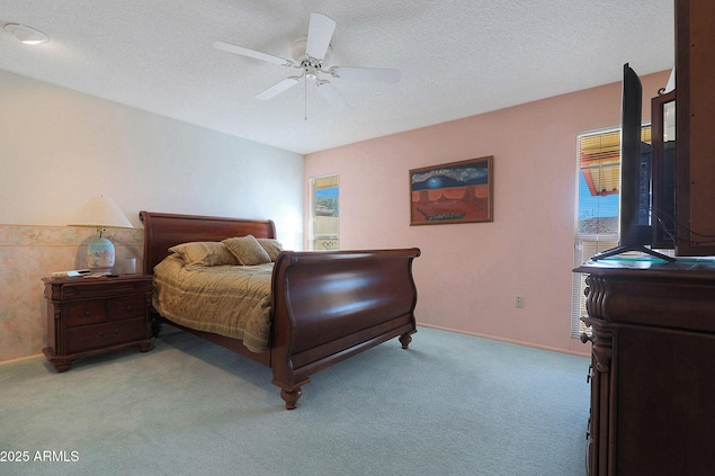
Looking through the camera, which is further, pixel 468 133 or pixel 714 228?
pixel 468 133

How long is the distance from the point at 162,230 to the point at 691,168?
4066 millimetres

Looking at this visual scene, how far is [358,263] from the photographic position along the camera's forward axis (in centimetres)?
256

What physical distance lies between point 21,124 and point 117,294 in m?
1.69

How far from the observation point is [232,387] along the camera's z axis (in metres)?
2.22

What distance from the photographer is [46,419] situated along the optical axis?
181 centimetres

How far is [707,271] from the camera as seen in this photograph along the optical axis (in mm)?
729

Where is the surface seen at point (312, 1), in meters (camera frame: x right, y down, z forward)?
(-0.27, -1.40, 1.86)

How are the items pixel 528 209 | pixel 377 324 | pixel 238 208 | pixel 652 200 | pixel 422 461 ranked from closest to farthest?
1. pixel 652 200
2. pixel 422 461
3. pixel 377 324
4. pixel 528 209
5. pixel 238 208

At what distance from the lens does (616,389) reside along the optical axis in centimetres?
85

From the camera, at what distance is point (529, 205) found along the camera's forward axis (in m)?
3.21

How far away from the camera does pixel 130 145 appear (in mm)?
3362

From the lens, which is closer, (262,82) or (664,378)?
(664,378)

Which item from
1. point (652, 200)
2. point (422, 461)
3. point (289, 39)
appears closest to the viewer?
point (652, 200)

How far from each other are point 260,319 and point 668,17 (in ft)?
10.3

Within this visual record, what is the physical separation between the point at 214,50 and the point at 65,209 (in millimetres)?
2137

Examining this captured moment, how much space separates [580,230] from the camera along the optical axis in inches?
117

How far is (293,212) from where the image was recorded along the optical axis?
5072 mm

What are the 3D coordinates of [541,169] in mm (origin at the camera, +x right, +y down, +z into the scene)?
(1837, -688, 3135)

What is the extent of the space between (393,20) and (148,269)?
330 centimetres

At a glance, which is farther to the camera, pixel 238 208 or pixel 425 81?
pixel 238 208

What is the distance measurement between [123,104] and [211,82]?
4.08ft

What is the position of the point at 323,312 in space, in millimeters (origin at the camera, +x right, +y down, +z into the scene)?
(-232, 511, 2159)
